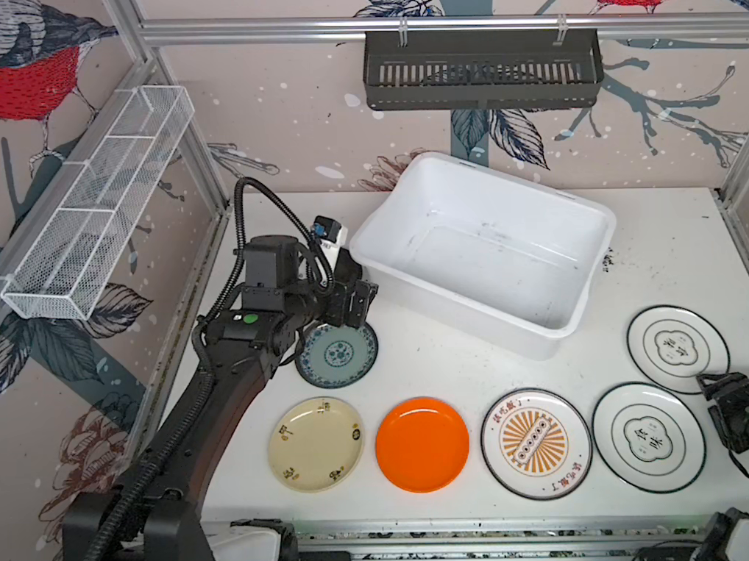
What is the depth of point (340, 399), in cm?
92.1
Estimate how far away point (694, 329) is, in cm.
99.9
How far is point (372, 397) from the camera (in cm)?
93.4
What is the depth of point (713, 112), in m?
1.100
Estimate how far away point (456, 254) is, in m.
1.127
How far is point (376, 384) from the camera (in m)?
0.952
